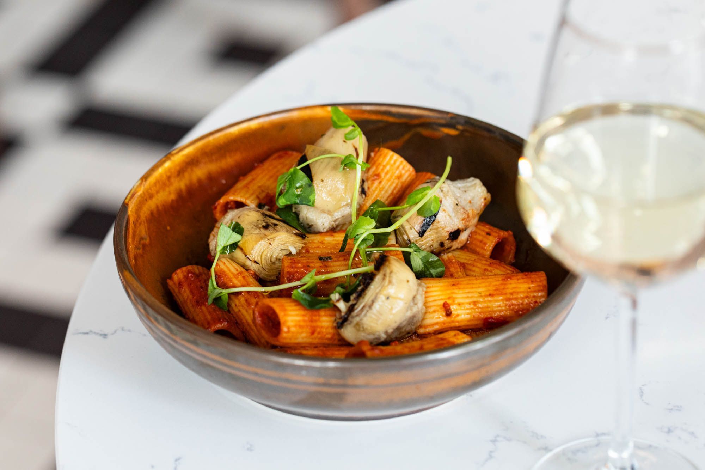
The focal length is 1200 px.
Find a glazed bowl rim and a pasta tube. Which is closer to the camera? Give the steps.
Glazed bowl rim: pixel (303, 360), depth ≈ 46.0 cm
Pasta tube: pixel (479, 300), depth ≈ 51.6 cm
Compare the depths: 46.0 < 51.6
Answer: glazed bowl rim
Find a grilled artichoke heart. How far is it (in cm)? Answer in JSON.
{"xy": [330, 183], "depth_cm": 55.1}
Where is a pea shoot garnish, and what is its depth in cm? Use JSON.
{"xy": [358, 229], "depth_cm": 52.5}
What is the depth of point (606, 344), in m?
0.555
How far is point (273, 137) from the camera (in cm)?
60.7
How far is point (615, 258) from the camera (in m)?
0.422
